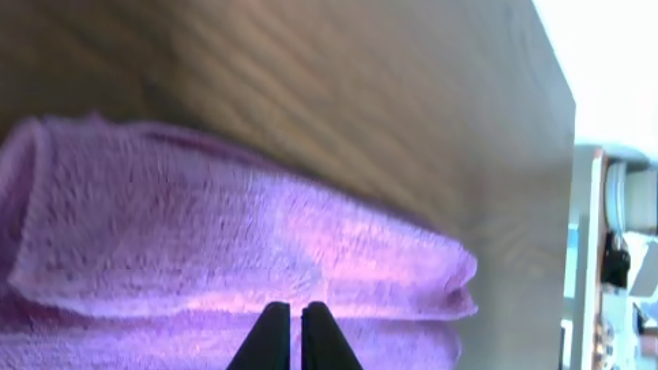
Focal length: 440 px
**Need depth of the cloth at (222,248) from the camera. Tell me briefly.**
The cloth at (222,248) sits about 16.3 centimeters away.

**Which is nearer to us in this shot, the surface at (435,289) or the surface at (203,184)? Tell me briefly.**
the surface at (203,184)

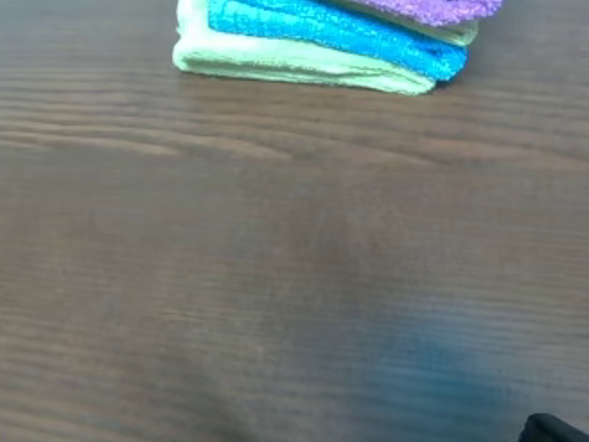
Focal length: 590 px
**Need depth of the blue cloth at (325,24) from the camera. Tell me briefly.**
The blue cloth at (325,24) sits about 32.1 centimeters away.

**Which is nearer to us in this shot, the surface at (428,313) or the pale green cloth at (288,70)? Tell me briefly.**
the surface at (428,313)

